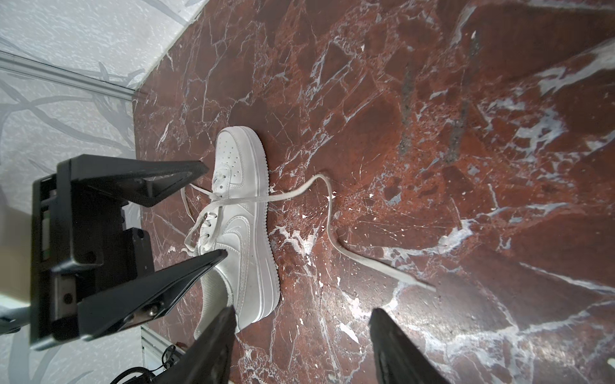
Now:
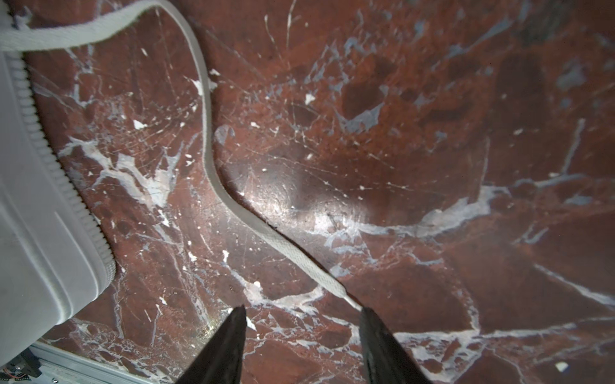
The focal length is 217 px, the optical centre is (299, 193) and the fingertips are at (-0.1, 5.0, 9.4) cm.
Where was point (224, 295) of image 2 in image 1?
[338, 312]
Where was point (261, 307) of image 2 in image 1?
[360, 320]
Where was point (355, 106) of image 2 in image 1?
[389, 195]
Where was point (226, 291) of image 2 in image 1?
[339, 308]
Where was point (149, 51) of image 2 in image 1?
[312, 189]
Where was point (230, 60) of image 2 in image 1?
[340, 187]
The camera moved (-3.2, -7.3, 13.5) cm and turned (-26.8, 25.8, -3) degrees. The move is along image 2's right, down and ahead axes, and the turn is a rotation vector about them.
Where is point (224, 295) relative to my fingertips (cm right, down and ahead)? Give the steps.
Same point in image 1: (338, 312)
Lens distortion: small
With the camera's turn undone = (338, 312) rotated by (26.8, -25.8, 3) degrees = (235, 200)
Shift in y = 200 - 295 = -95 px
Pixels from centre = 200 - 193 = 7 px
Depth = (focal length * move down - pixels from centre * move ahead) / shift = (217 * (-7.3) - 7 * 13.5) / (-95) = (-1584.1 - 94.5) / (-95) = -1678.6 / (-95) = 17.7 cm
Right of the camera ~ -6.1 cm
Down from the camera ~ 7.7 cm
Offset = (right, down, depth) - fingertips = (-6.1, 7.7, 17.7) - (-0.1, 5.0, 9.4) = (-6.0, 2.7, 8.3) cm
Is that point where the fingertips would close? no
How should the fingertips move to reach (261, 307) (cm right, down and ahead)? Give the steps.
Same point in image 1: (360, 320)
Lens distortion: small
With the camera's turn undone = (360, 320) rotated by (26.8, -25.8, 3) degrees = (254, 204)
Shift in y = 204 - 307 = -103 px
Pixels from centre = 204 - 193 = 11 px
Depth = (focal length * move down - pixels from centre * move ahead) / shift = (217 * (-7.3) - 11 * 13.5) / (-103) = (-1584.1 - 148.5) / (-103) = -1732.6 / (-103) = 16.8 cm
Right of the camera ~ -3.0 cm
Down from the camera ~ 8.3 cm
Offset = (right, down, depth) - fingertips = (-3.0, 8.3, 16.8) - (-0.1, 5.0, 9.4) = (-2.9, 3.3, 7.4) cm
Is that point where the fingertips would close? no
